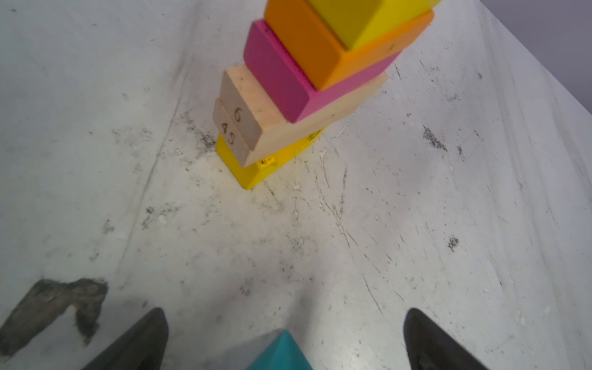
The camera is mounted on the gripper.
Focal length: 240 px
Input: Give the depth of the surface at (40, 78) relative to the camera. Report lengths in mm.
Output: The surface at (40, 78) lies at roughly 109 mm from the camera.
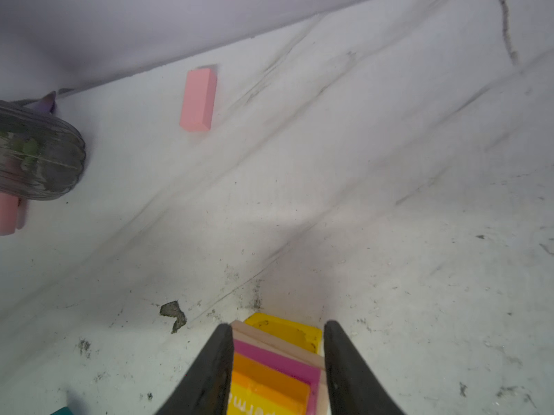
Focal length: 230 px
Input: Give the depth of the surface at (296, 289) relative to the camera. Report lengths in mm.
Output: The surface at (296, 289) lies at roughly 201 mm from the camera.
